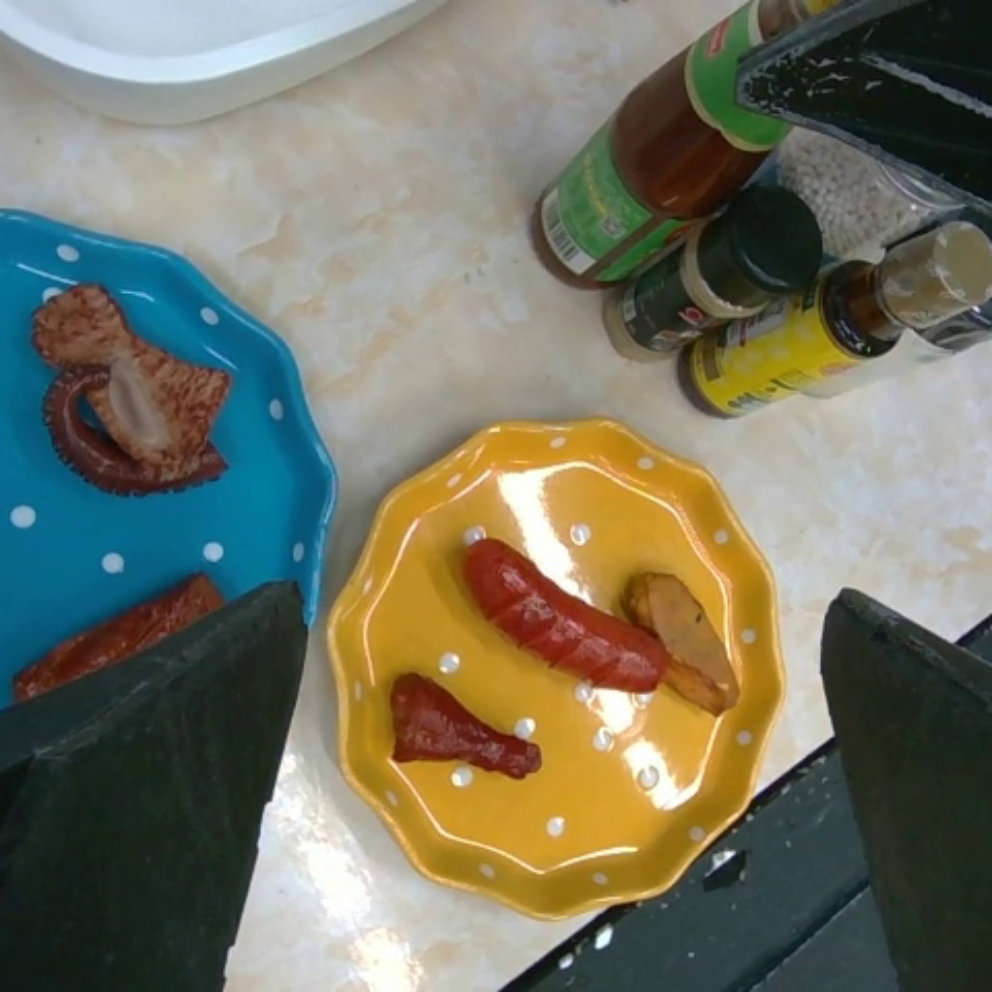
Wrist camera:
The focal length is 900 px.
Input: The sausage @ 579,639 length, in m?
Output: 0.091 m
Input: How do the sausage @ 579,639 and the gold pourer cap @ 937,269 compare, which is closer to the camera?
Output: The gold pourer cap
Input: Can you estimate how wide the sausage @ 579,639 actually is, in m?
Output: 0.026 m
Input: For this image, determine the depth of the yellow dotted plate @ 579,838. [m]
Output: 0.362 m
